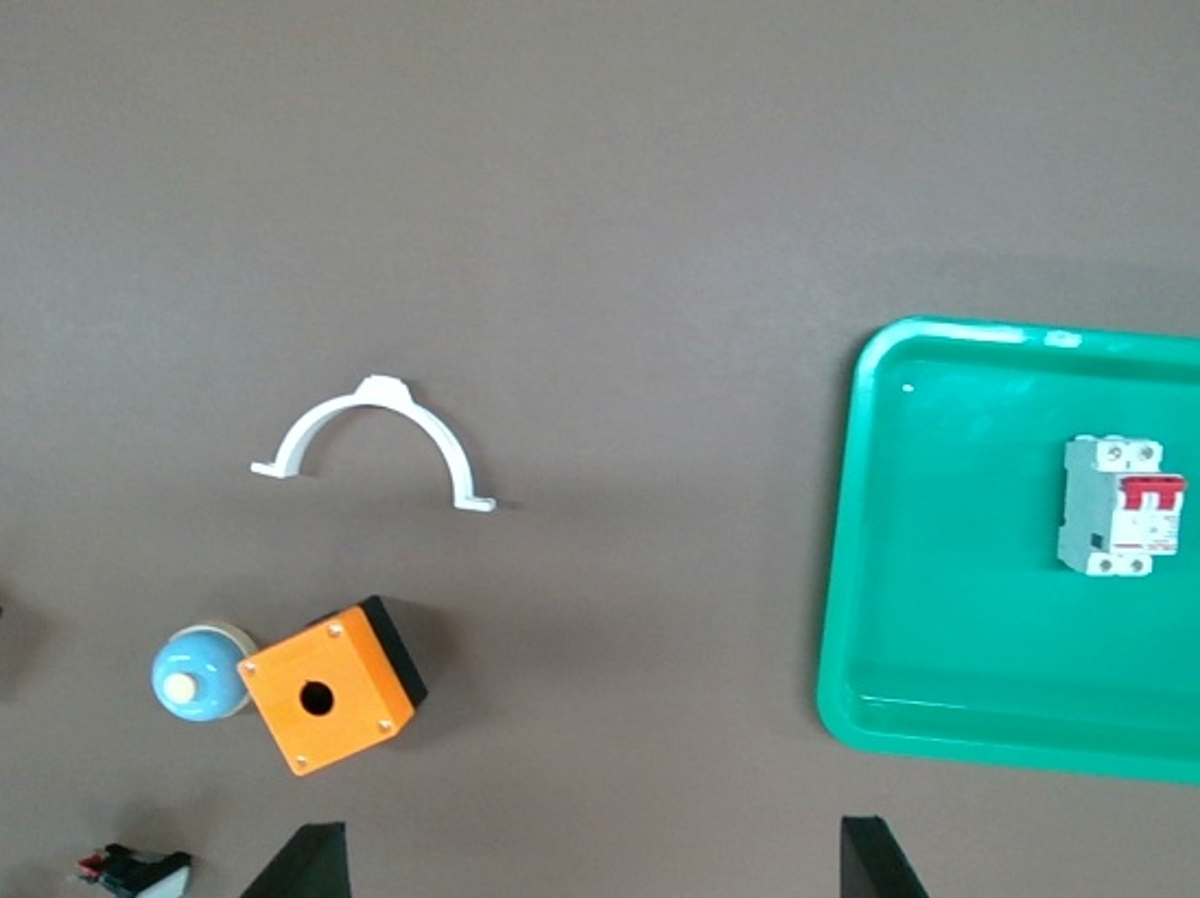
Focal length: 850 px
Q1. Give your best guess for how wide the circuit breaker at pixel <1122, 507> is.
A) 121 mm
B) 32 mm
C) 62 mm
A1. C) 62 mm

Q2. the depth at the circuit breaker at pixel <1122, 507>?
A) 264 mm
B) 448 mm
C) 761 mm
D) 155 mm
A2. B) 448 mm

